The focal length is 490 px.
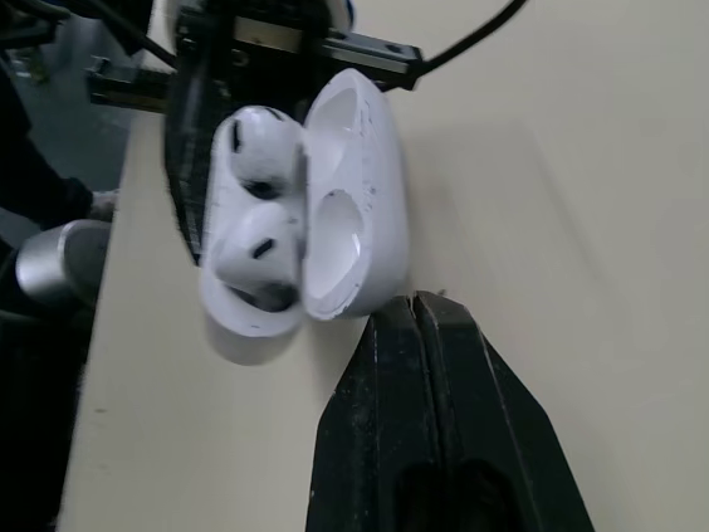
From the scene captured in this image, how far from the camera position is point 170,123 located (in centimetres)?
13.9

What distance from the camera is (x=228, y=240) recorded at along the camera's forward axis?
0.302 feet

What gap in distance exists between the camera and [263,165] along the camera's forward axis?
0.322ft

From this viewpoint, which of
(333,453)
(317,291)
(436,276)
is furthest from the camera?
(436,276)

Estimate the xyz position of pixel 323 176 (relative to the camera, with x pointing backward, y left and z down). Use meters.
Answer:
(-0.097, 0.006, -0.018)

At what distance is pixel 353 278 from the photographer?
0.267 ft

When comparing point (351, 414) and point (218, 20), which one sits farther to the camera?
point (218, 20)

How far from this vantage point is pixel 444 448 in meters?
0.060

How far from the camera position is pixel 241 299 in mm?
95

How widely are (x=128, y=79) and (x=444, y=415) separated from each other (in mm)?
148

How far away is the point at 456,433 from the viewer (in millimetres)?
60

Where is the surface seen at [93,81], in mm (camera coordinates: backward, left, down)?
(-154, 82, -58)

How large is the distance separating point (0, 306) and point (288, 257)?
357mm

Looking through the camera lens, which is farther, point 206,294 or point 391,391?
point 206,294

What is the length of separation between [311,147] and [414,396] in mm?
62

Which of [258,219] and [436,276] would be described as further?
[436,276]

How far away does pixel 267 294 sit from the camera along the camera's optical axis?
0.095 metres

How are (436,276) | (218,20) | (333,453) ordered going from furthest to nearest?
(436,276) > (218,20) > (333,453)

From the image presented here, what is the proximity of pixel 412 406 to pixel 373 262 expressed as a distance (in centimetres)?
2.5

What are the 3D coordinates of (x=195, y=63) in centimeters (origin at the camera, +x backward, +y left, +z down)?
(-14.4, 4.7, -6.0)

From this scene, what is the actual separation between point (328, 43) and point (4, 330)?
29.4 centimetres

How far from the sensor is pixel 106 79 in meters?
0.154

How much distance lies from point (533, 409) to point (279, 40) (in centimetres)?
13.2
